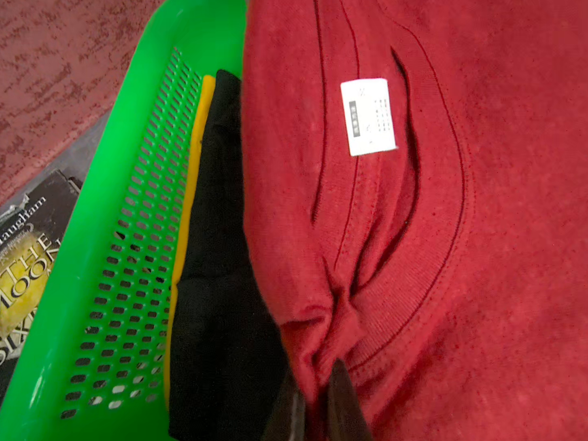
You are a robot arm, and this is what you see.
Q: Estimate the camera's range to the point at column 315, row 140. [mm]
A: 112 mm
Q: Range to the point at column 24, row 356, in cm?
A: 14.1 cm
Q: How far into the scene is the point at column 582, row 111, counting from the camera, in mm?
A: 110 mm
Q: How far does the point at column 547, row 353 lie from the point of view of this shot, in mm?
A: 92 mm
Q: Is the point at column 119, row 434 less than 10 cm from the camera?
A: No
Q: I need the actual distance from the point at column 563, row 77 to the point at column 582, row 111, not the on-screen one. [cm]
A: 1.8 cm
